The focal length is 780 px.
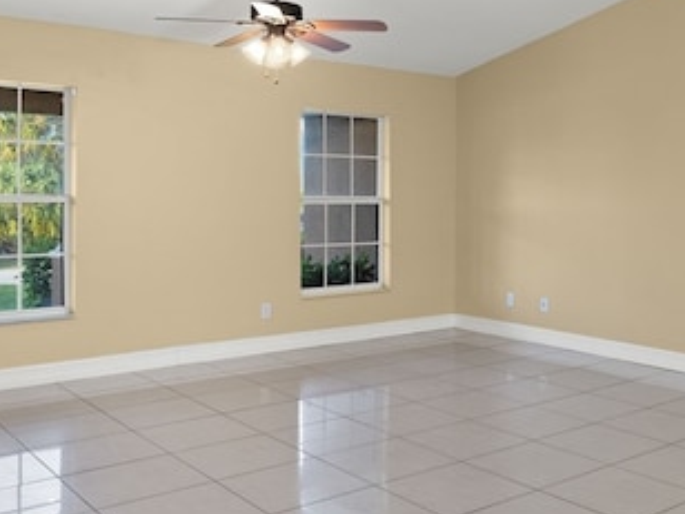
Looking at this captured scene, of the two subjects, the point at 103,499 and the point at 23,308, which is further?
the point at 23,308

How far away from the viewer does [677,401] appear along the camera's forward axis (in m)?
4.68

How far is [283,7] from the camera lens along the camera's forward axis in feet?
13.3

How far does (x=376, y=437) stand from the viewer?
4248mm

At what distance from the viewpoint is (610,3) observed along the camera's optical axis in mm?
5721

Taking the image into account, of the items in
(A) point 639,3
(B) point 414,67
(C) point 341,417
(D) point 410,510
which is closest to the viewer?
(D) point 410,510

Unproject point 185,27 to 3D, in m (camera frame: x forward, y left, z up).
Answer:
(5.83, 1.11, 1.67)

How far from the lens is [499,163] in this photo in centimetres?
694

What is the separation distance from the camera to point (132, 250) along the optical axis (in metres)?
5.93

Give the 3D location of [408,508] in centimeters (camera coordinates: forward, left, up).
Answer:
(328, -28, -102)

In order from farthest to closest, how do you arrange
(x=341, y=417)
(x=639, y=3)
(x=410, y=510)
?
(x=639, y=3) > (x=341, y=417) > (x=410, y=510)

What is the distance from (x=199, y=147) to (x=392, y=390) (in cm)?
239

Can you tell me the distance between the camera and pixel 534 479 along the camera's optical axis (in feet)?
11.6

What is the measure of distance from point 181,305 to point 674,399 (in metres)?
3.60

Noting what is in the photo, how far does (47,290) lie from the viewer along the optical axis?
19.9ft

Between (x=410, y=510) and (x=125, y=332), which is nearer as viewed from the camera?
(x=410, y=510)

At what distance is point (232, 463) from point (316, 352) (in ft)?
8.57

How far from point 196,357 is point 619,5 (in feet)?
13.8

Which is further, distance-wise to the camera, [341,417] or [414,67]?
[414,67]

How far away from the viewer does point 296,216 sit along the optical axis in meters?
6.60

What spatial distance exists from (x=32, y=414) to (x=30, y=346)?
0.81m

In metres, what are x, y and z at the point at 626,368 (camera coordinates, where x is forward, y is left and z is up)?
(5.61, -2.11, -0.83)

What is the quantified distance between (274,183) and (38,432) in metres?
2.66
